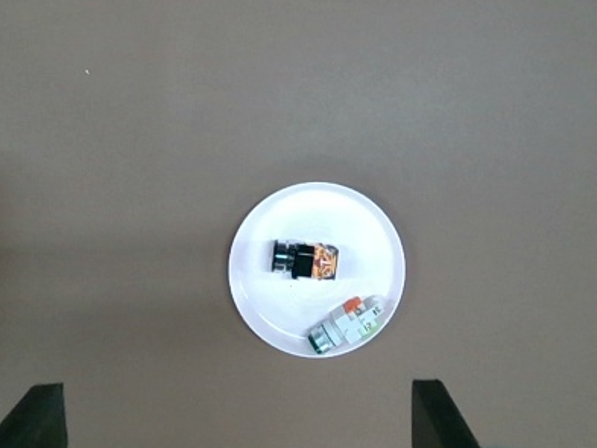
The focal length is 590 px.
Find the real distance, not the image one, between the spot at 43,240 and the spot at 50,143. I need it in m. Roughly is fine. 0.10
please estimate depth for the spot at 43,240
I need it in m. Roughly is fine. 0.62
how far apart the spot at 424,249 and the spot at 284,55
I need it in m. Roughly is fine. 0.26
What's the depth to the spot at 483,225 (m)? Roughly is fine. 0.64
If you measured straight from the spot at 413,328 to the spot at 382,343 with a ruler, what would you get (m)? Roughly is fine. 0.04
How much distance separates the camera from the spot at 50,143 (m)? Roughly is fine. 0.61
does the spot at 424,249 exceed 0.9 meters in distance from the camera nope
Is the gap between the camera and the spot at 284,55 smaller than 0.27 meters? nope
